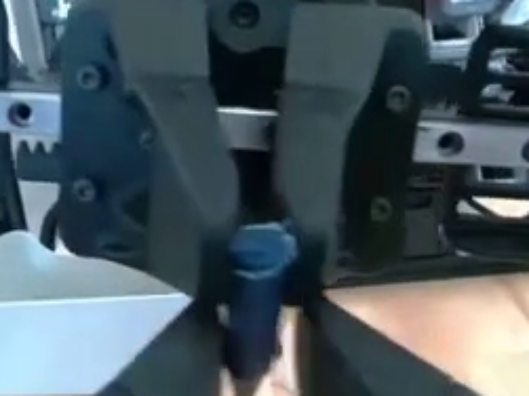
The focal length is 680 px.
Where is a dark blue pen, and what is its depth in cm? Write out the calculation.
Position in the image: (251, 279)
Endpoints: (232, 377), (272, 222)
Size in pixels = √((272 − 232)² + (377 − 222)²) = 160 px
True size ≈ 2.5 cm
Depth = focal length × true size ÷ size in pixels = 680 × 2.5 ÷ 160 = 10.6 cm
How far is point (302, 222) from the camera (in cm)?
10.8
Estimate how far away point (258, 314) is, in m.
0.102
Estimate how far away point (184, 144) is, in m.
0.118
